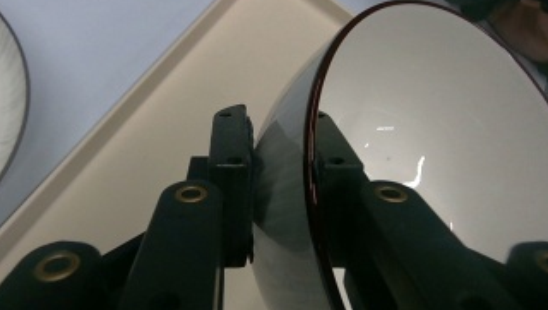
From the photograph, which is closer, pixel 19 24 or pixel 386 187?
pixel 386 187

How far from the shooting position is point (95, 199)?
0.659ft

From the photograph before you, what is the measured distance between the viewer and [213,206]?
6.9cm

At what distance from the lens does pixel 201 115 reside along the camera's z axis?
0.24 meters

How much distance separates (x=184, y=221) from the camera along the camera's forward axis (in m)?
0.07

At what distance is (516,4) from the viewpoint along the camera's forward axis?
0.33 m

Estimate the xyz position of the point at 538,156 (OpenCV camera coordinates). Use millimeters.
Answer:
(89, 1, 133)

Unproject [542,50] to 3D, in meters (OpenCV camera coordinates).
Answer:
(0.235, -0.092, 0.346)

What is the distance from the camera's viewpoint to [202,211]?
68 mm

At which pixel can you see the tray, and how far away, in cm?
(137, 144), 21.9 cm

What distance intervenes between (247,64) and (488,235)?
0.591 feet

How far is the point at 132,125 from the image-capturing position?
0.728 feet

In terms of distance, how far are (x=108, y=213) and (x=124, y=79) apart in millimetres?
87

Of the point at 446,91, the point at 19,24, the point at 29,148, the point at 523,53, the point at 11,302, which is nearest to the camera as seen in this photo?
the point at 11,302

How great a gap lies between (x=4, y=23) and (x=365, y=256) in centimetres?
21.7

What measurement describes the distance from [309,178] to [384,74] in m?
0.07

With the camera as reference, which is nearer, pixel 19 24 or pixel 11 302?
pixel 11 302

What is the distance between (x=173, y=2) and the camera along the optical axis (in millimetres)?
263

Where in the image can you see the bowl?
[428,170]
